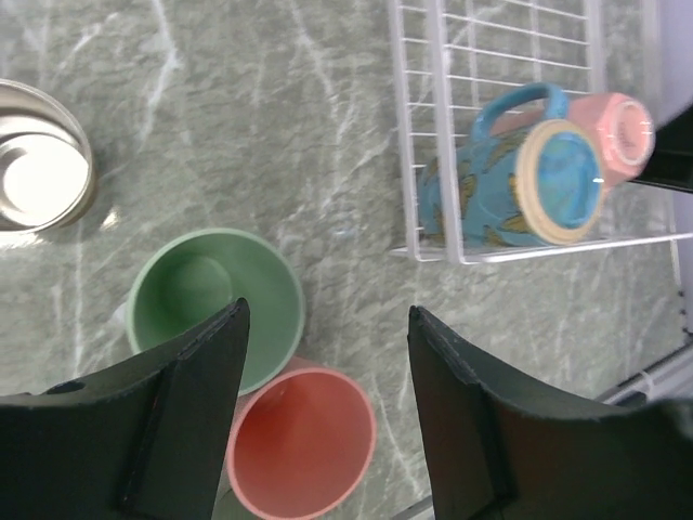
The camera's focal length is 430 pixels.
What's the z-distance of the spot at column 644, row 385 from the camera, in inches? Round it.
approx. 23 inches
Seen from the camera, which is farther off, the spot at column 534, row 374 or the spot at column 324, row 246?
the spot at column 534, row 374
What depth does the camera see the spot at column 657, row 294 at, in inches? Round it.
approx. 24 inches
Which is at a greater distance from the camera, the spot at column 668, row 503 or the spot at column 406, row 108?
the spot at column 406, row 108
So how far away from us is the spot at column 199, row 339 in this picture, in inches? Round it.
approx. 4 inches
